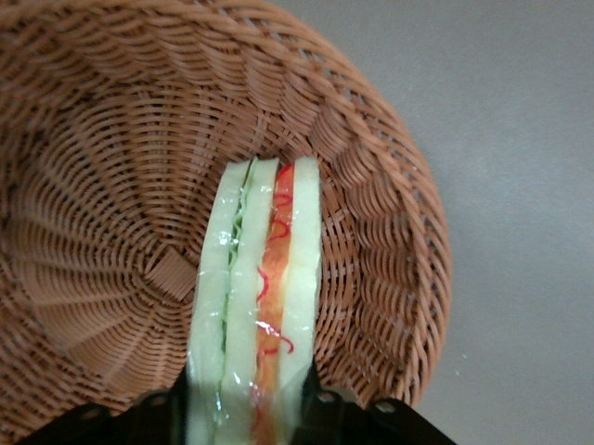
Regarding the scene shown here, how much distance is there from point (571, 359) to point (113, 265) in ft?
0.95

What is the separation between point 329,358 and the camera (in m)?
0.22

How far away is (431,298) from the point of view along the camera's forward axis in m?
0.17

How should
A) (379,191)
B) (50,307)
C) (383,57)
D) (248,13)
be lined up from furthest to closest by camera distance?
(50,307), (383,57), (379,191), (248,13)

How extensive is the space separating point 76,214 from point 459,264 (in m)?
0.23

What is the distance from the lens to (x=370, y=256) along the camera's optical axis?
0.19 metres

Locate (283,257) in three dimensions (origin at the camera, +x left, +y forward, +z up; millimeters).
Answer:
(6, 140, -12)

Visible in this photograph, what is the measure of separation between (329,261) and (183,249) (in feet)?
0.27

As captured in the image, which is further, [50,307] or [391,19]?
[50,307]

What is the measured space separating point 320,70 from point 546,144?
0.453 feet

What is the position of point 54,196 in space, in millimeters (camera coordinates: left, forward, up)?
(137, 199, 17)

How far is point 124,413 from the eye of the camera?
106 mm

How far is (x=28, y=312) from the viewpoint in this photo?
0.22 metres

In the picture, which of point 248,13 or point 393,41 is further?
point 393,41

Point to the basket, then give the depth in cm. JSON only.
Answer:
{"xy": [111, 185], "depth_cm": 19.7}

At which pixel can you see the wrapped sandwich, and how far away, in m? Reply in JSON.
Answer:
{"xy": [255, 306], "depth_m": 0.135}

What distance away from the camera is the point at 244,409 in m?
0.13

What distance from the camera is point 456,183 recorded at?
20.1 cm

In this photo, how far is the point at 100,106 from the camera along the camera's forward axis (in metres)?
0.18
